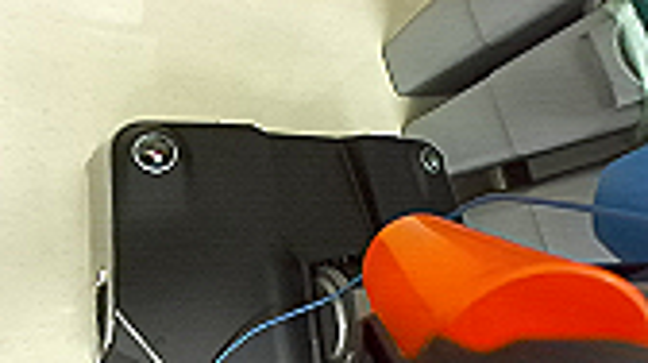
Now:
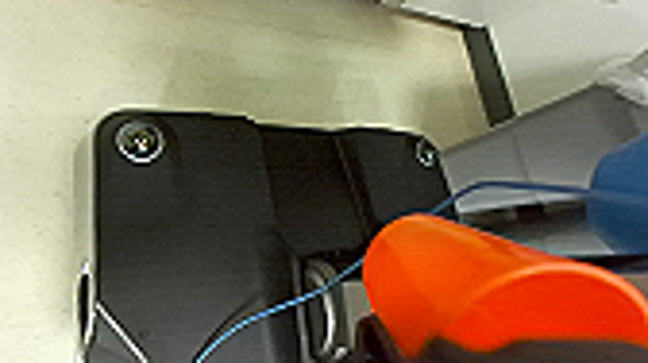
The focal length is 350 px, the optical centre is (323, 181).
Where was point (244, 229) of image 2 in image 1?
[256, 237]
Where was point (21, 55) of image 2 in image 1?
[37, 71]
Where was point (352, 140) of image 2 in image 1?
[359, 148]
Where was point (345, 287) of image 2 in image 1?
[356, 295]
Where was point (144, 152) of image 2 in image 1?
[159, 163]
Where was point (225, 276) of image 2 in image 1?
[238, 283]
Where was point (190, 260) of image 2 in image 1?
[204, 268]
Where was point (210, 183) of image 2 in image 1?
[221, 192]
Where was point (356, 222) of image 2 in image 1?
[364, 229]
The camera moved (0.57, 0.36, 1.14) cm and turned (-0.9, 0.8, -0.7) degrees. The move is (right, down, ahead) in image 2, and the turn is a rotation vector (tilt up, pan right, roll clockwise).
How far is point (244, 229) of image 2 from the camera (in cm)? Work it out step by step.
Match in image 1: (256, 237)
Lens distortion: small
Corrected for the turn = (256, 237) rotated by (0.9, -0.8, 0.7) degrees = (250, 231)
Disparity in x = 250 - 244 = 6 px, too small to triangulate
Estimated depth ≈ 47.9 cm
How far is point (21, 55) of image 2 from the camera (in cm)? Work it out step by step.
Match in image 1: (37, 71)
Lens distortion: small
Corrected for the turn = (37, 71) rotated by (0.9, -0.8, 0.7) degrees = (29, 60)
Disparity in x = 29 - 21 = 8 px, too small to triangulate
Estimated depth ≈ 66.9 cm
